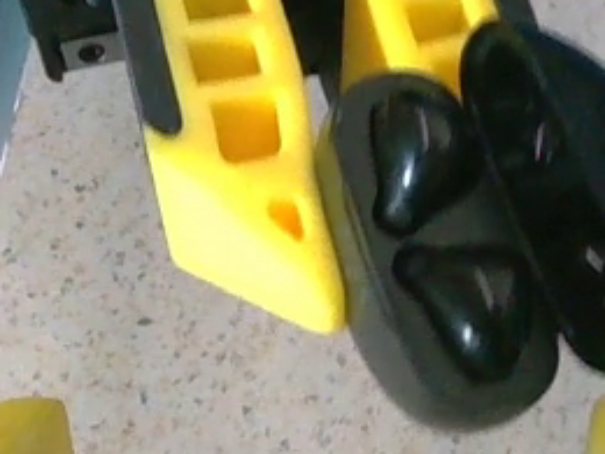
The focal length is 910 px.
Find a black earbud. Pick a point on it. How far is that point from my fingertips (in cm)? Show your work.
Where the fingertips would meet: pixel (328, 443), depth: about 9.3 cm
Black earbud: pixel (429, 159), depth: about 11.8 cm
Ahead = object depth - fingertip depth = 11.8 - 9.3 = 2.5 cm
Right of the fingertips: about 1.3 cm
Down from the fingertips: about -2.8 cm
Distance = sqrt(ahead^2 + right^2 + down^2) = sqrt(2.5^2 + 1.3^2 + (-2.8)^2) = 4.0 cm
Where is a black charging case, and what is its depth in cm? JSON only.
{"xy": [510, 222], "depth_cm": 12.2}
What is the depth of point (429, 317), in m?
0.113
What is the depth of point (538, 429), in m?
0.329
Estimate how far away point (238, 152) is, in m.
0.140
